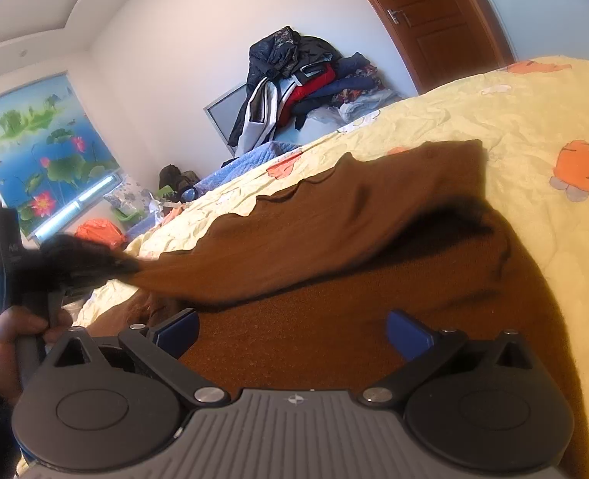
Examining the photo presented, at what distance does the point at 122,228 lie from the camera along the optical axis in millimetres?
2177

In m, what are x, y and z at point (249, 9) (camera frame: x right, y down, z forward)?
(-0.364, -1.879, 1.761)

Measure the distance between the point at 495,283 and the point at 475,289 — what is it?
0.039ft

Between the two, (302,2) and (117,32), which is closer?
(302,2)

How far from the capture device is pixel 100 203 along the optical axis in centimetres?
210.3

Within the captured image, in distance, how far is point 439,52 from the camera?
1613mm

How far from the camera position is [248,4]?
5.697 ft

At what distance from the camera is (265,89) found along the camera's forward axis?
5.585ft

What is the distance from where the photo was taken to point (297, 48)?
1.633 m

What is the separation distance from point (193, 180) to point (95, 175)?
101.0 cm

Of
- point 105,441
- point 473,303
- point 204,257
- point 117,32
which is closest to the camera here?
point 105,441

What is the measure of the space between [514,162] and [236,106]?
2.480 metres

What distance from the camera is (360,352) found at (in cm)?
13.7

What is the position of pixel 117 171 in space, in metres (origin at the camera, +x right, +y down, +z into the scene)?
(-1.690, -0.650, 2.303)

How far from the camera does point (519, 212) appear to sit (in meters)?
0.146

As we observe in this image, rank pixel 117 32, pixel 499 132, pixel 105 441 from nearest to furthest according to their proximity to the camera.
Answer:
1. pixel 105 441
2. pixel 499 132
3. pixel 117 32

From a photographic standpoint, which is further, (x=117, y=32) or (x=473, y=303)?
(x=117, y=32)

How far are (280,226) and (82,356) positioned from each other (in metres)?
0.269

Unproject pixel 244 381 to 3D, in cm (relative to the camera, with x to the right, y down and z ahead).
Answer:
(-3.1, 8.8, 16.1)

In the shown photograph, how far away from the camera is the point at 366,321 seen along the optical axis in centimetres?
15.2

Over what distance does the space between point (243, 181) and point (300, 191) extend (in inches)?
13.65

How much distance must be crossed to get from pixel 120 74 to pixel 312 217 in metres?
3.135

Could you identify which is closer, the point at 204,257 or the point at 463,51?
the point at 204,257
